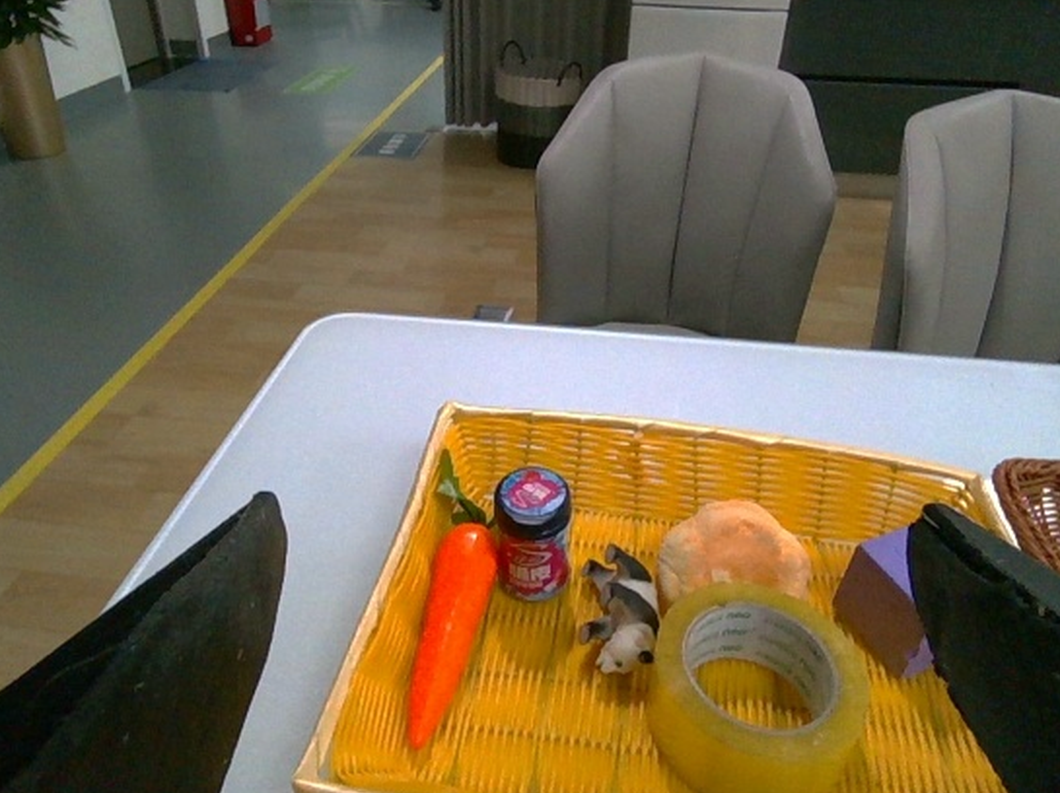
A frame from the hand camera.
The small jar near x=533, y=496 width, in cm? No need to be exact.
About 4 centimeters, judging by the image.

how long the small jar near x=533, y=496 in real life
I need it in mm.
86 millimeters or so.

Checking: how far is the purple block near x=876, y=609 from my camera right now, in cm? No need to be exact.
I'd say 46 centimeters.

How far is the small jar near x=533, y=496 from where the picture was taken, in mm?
Roughly 461 millimeters.

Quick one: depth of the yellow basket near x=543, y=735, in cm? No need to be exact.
Estimated at 42 centimeters.

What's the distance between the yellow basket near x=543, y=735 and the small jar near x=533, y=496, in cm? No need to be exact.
Best guess: 13 centimeters.

